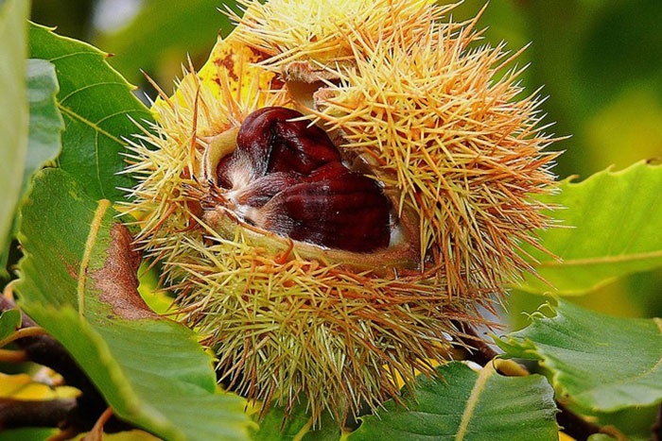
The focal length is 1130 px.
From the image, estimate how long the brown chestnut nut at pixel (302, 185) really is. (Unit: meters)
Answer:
About 0.029 meters, I think.
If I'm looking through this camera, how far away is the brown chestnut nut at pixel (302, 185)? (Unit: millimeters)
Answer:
The brown chestnut nut at pixel (302, 185) sits about 178 millimeters away.
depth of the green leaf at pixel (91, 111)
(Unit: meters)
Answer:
Roughly 0.210 meters.
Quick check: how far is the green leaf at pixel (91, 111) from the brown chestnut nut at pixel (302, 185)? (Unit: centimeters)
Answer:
That's roughly 5.3 centimeters.
